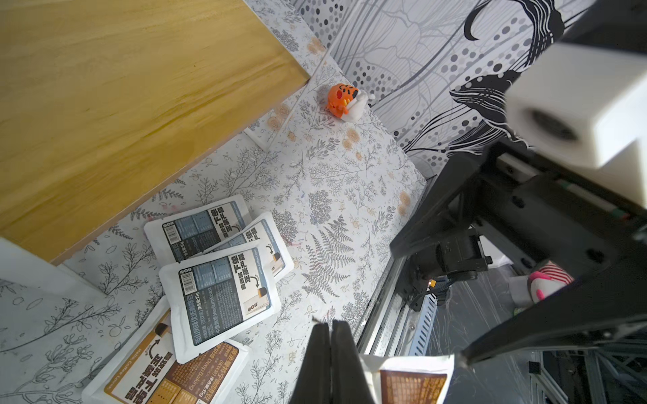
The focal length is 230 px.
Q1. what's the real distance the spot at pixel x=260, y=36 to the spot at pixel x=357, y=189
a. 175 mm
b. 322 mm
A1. b.

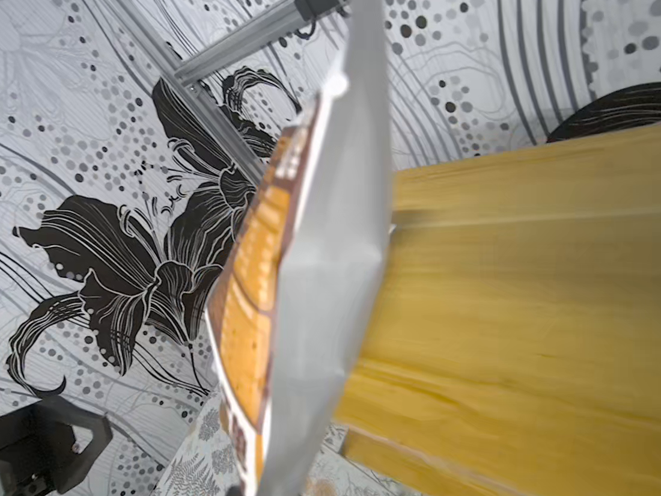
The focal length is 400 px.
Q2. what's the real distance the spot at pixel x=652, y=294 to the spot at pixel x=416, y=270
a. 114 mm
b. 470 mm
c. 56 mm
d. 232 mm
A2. a.

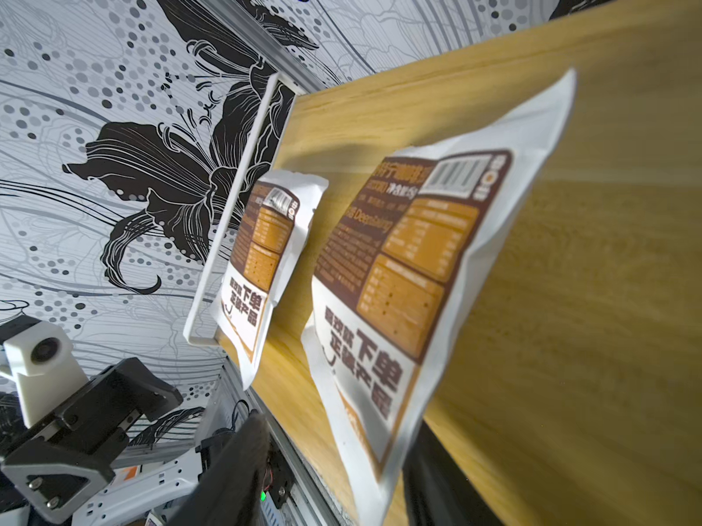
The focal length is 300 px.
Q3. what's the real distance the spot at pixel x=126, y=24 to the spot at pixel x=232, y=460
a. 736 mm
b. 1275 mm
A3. a.

